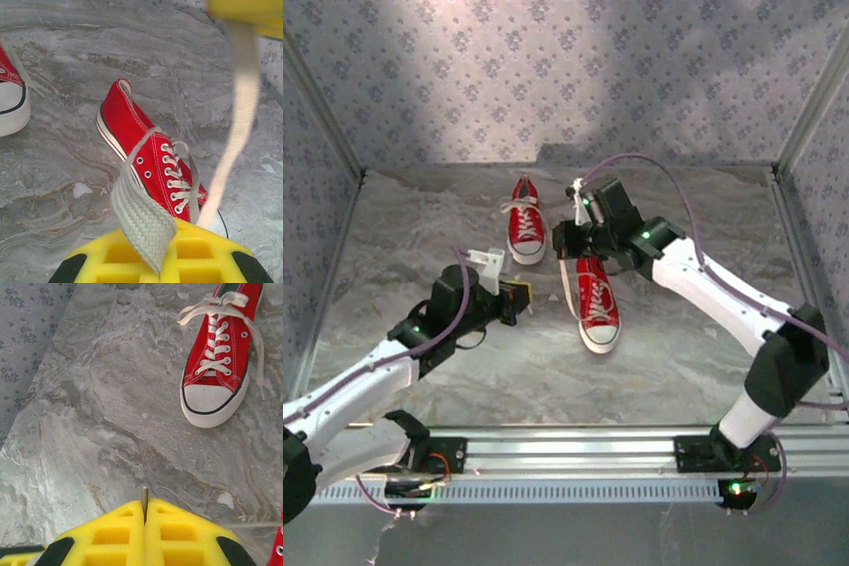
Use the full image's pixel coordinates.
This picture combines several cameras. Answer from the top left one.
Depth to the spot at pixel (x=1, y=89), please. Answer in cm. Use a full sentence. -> From where the picture was taken, the spot at pixel (x=1, y=89) is about 25.0 cm away.
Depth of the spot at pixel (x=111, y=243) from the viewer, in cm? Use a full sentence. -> The spot at pixel (x=111, y=243) appears at a camera distance of 7.1 cm.
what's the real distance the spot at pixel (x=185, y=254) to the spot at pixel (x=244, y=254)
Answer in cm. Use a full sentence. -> The distance from the spot at pixel (x=185, y=254) to the spot at pixel (x=244, y=254) is 1.8 cm.
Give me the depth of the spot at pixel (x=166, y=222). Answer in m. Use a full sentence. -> Measured from the camera, the spot at pixel (x=166, y=222) is 0.066 m away.
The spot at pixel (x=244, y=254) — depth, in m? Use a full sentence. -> The distance from the camera to the spot at pixel (x=244, y=254) is 0.060 m.
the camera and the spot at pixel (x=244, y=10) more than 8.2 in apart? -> No.
